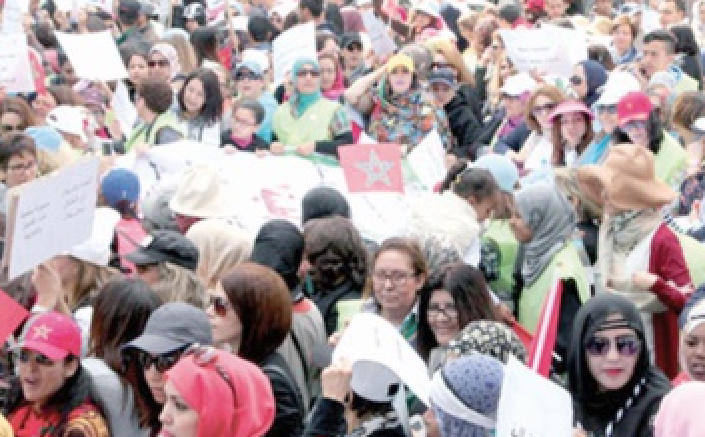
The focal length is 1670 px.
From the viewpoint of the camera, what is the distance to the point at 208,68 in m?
10.2

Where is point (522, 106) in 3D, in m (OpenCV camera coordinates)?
(1.05, -0.69, 10.28)

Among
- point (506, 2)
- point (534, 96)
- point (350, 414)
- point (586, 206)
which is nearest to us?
point (350, 414)

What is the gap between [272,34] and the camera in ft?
46.3

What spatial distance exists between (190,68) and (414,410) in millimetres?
7109

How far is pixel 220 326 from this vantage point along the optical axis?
563cm

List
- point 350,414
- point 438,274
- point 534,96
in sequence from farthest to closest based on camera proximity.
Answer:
point 534,96
point 438,274
point 350,414

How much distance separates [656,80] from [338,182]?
2.63m

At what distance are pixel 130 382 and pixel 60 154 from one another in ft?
11.4

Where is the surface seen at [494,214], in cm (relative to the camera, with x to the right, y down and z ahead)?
(61, -2, 715)

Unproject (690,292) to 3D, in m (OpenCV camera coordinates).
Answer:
(1.35, 0.29, 6.66)

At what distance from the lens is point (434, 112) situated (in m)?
10.4

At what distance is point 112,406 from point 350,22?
372 inches

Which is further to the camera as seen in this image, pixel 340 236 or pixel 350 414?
pixel 340 236

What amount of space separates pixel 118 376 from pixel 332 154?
4307mm

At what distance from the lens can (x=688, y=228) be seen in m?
8.15

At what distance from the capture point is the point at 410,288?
20.2 ft

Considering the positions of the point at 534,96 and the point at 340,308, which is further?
the point at 534,96

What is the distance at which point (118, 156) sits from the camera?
9.40 m

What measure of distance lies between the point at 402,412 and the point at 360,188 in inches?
134

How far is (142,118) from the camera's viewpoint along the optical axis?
10.2 meters

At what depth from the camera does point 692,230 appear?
802 centimetres
